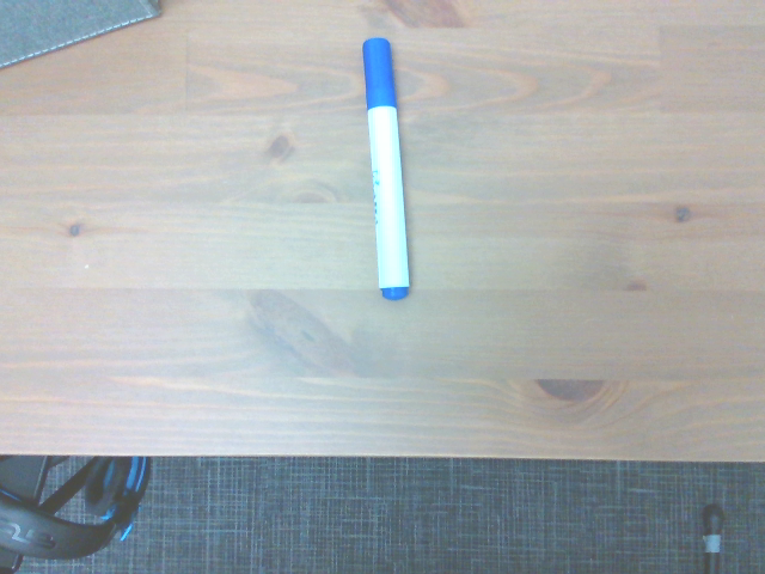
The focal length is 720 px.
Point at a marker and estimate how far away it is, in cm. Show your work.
Pixel: (385, 168)
Edges: (377, 38), (395, 299)
Span in the image = √((395 - 377)² + (299 - 38)²) = 262 px
Real span ≈ 13.5 cm
Distance = focal length · real span / span in the image = 720 · 13.5 / 262 = 37.1 cm
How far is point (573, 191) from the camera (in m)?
0.381
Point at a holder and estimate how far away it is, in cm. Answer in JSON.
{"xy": [72, 24], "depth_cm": 38.0}
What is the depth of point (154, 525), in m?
1.074
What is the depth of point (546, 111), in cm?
38.3
